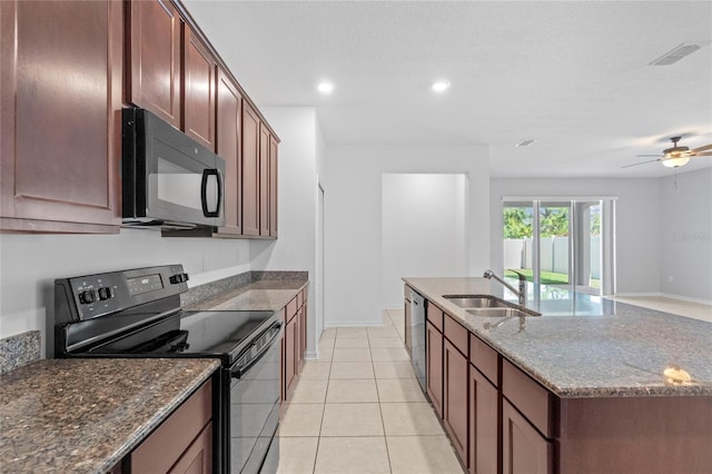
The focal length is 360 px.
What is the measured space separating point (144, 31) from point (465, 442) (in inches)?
92.2

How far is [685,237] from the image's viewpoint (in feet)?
24.7

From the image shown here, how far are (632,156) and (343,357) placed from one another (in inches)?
234

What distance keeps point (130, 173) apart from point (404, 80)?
8.67ft

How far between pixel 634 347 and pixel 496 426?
1.97 ft

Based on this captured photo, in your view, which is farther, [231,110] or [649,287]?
[649,287]

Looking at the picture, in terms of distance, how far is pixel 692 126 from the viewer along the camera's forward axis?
4.50 meters

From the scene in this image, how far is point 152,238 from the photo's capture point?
201cm

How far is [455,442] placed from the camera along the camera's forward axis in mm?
2039

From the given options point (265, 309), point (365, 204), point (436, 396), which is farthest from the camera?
point (365, 204)

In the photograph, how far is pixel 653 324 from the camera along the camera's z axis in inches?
65.8

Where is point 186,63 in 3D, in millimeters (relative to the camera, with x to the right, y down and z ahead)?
(-820, -836, 1716)

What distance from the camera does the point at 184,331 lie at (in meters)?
1.61

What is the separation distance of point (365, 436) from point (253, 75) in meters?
3.04

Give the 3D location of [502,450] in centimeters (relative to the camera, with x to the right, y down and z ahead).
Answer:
(58, 85, 142)

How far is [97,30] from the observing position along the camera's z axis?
1.09 m

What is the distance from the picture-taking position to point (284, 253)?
12.6 ft

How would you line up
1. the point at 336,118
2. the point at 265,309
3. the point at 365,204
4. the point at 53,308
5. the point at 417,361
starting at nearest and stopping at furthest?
the point at 53,308 < the point at 265,309 < the point at 417,361 < the point at 336,118 < the point at 365,204

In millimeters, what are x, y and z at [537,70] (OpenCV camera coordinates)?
(1549, -1416, 3023)

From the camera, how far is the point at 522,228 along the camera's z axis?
808cm

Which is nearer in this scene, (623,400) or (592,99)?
(623,400)

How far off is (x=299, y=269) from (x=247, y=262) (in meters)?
0.55

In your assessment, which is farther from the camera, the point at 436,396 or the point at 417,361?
the point at 417,361
